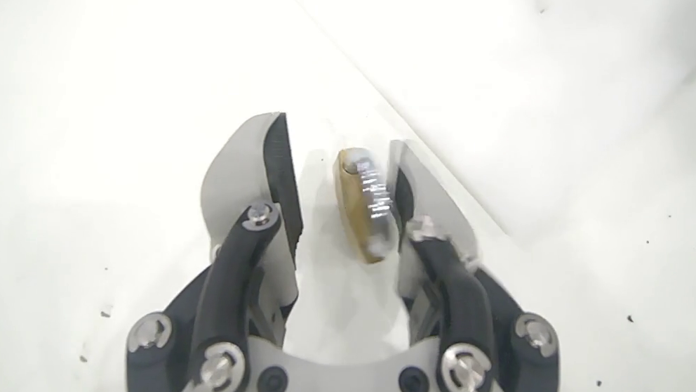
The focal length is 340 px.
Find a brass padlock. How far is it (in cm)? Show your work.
Location: (363, 200)
Endpoints: (352, 148), (378, 262)
Size in the image = √((378 − 352)² + (262 − 148)²) = 117 px
Real size ≈ 4.1 cm
Distance from the camera = focal length × real size / size in the image = 340 × 4.1 / 117 = 11.9 cm
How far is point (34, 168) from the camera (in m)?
0.164
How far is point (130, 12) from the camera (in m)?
0.176
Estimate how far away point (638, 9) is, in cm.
17.1
